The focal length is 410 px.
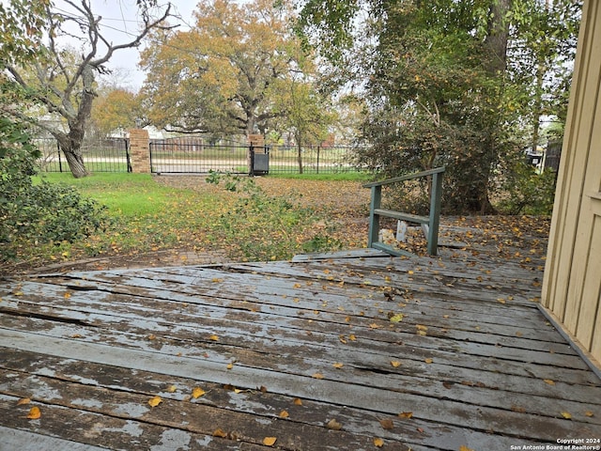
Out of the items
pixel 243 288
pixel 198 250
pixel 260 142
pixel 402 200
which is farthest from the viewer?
pixel 260 142

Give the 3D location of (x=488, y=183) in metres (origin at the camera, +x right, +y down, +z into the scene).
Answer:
(3.39, -0.75, 7.29)

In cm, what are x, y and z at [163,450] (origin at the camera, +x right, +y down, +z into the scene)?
(-50, 83, 149)

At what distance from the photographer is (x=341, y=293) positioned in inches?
126

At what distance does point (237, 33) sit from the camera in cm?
2231

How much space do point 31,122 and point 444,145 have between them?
19.2 ft

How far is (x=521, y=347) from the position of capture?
236cm

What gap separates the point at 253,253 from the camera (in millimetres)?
5320

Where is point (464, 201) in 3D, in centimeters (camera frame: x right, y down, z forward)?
(308, -45, 762)

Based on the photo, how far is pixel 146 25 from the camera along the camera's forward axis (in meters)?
11.1

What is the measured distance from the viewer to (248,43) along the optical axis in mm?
22031

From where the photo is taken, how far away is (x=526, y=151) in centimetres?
708

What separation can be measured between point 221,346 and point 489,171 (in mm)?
6194

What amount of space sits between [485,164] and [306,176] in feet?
33.3

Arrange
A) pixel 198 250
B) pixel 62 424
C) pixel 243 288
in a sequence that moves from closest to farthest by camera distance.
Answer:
pixel 62 424 → pixel 243 288 → pixel 198 250

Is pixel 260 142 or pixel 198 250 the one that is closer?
pixel 198 250

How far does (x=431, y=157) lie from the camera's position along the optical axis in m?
7.14

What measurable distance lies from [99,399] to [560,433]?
76.0 inches

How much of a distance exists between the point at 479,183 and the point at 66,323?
22.0ft

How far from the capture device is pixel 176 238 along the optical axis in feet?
21.1

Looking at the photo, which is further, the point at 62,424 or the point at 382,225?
the point at 382,225

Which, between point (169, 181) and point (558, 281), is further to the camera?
point (169, 181)

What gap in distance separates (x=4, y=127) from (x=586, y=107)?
14.6 feet
